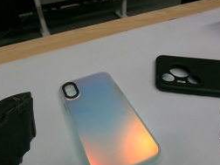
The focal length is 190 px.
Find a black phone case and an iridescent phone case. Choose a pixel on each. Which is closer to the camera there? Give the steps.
Black phone case: at (216, 78), depth ≈ 26.4 cm
Iridescent phone case: at (110, 123), depth ≈ 21.9 cm
Compare the depths: 21.9 < 26.4
Closer: iridescent phone case
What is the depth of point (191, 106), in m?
0.242
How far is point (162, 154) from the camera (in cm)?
19.6
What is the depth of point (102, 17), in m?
1.876
